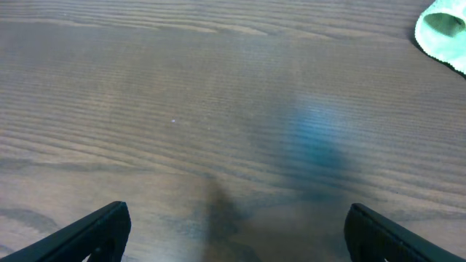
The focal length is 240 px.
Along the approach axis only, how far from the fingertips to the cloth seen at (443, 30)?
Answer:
Looks like 198 millimeters.
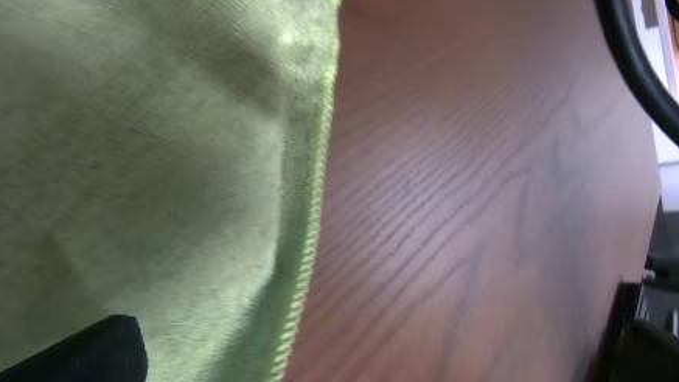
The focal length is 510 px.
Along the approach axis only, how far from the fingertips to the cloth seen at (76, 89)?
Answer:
Looks like 36 millimeters.
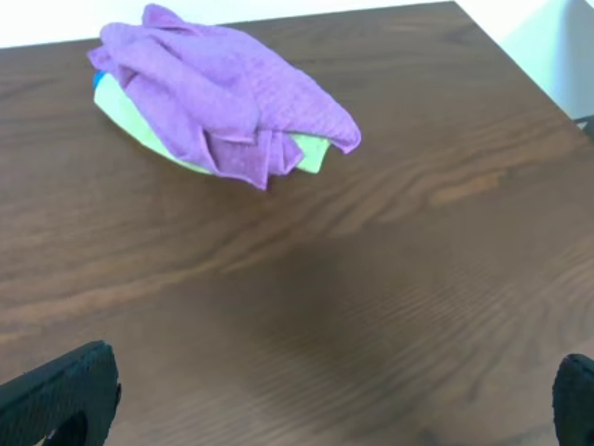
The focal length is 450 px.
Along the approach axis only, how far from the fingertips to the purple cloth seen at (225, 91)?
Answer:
Looks like 333 millimeters.
